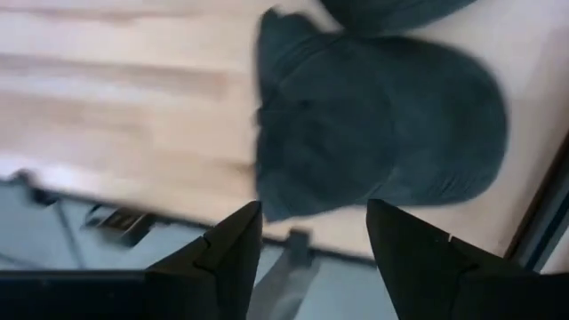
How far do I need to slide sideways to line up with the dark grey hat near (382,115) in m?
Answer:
right 0.063 m
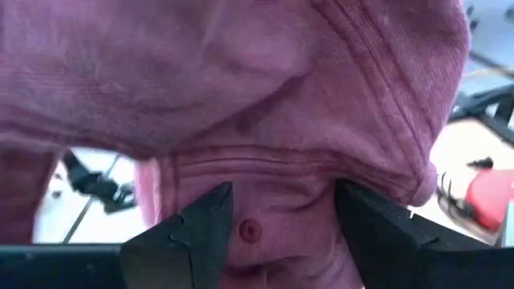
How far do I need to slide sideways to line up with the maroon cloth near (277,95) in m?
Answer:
left 0.004 m
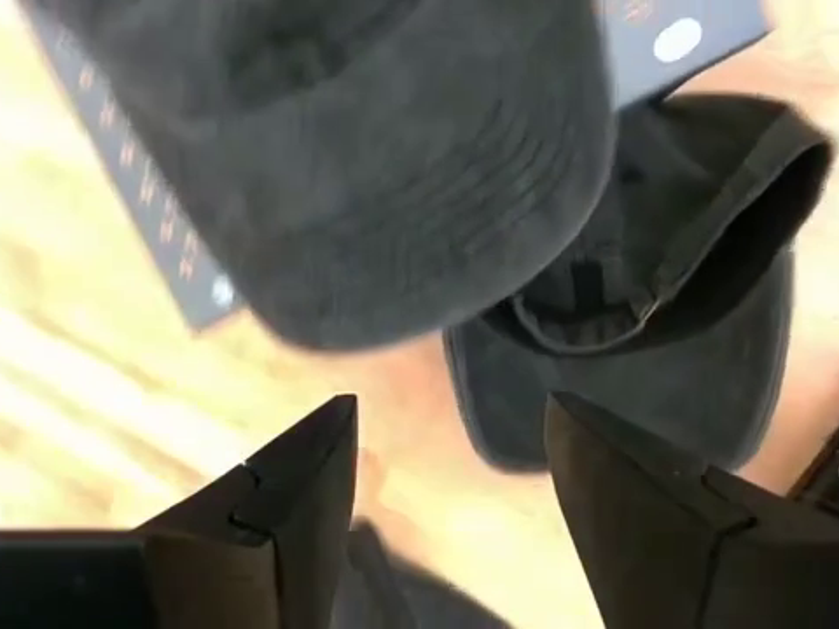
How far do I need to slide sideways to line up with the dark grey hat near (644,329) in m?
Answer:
right 0.114 m
